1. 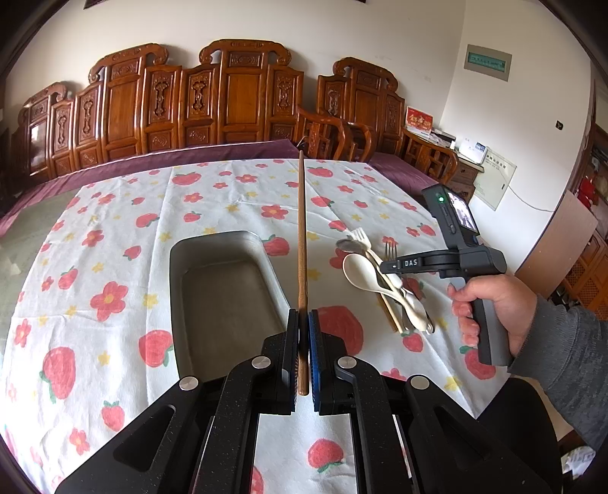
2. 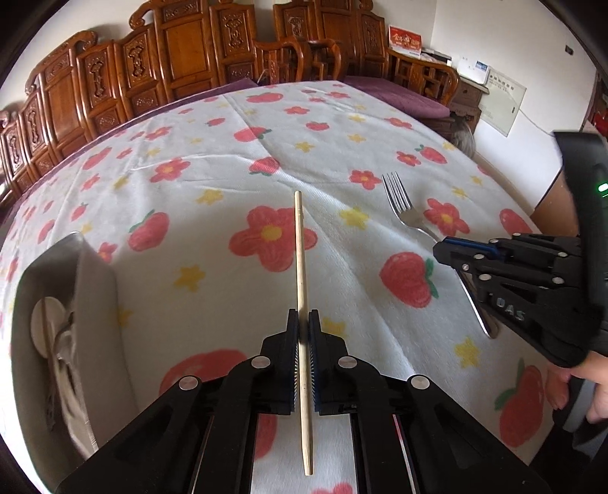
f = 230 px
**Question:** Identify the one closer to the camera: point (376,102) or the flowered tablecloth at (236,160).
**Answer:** the flowered tablecloth at (236,160)

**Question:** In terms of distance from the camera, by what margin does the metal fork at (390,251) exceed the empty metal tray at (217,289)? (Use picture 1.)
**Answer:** 12.5 centimetres

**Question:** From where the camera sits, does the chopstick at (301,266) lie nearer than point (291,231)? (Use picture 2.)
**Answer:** yes

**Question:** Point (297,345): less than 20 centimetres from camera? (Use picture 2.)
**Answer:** yes

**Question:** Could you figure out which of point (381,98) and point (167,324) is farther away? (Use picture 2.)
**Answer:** point (381,98)

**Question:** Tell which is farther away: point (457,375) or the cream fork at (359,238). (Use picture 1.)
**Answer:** the cream fork at (359,238)

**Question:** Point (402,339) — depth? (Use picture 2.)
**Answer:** 14.3 centimetres

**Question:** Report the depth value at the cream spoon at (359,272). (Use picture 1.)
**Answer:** 34.7 centimetres

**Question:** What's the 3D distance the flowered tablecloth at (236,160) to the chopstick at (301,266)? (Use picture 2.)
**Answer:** 18.1 centimetres

